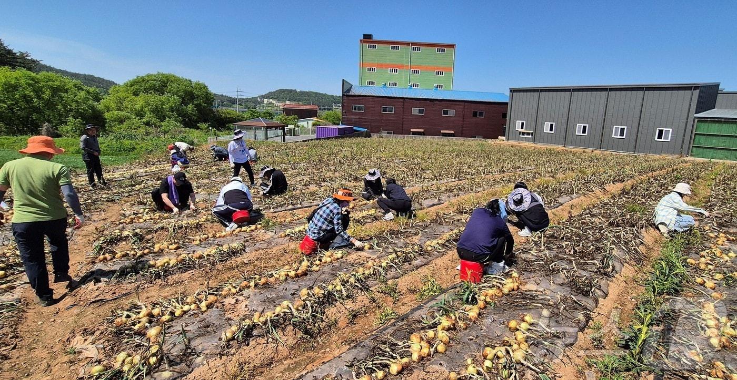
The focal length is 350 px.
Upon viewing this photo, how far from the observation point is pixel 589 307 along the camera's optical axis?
187 inches

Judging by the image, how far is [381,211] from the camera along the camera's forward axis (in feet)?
30.7

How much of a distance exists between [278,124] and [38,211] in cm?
2523

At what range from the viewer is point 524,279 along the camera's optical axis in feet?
18.4

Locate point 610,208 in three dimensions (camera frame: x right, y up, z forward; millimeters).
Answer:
(6294, -479, 9164)

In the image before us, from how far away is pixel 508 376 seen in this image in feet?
11.2

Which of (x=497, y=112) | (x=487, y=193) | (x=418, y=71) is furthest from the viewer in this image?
(x=418, y=71)

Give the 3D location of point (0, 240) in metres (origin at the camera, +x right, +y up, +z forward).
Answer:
(-7.15, -0.99, 6.85)

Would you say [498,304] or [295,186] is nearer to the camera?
[498,304]

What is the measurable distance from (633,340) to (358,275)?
3519 mm

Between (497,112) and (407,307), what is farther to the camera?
(497,112)

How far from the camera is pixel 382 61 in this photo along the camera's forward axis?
57.4 metres

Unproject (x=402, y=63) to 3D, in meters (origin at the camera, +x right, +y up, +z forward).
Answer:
(5.58, 20.84, 57.84)

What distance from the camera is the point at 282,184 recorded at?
414 inches

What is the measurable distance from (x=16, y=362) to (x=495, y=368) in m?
5.05

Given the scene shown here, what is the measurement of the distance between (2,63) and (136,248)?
2357 inches

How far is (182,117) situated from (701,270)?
50.9 m

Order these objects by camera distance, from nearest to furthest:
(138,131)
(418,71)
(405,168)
1. (405,168)
2. (138,131)
3. (418,71)

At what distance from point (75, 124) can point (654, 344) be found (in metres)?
38.4

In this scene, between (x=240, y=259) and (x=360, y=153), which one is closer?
(x=240, y=259)

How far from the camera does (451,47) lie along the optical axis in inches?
2286

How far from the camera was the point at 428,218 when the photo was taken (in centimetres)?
881

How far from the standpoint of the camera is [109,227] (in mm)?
7668
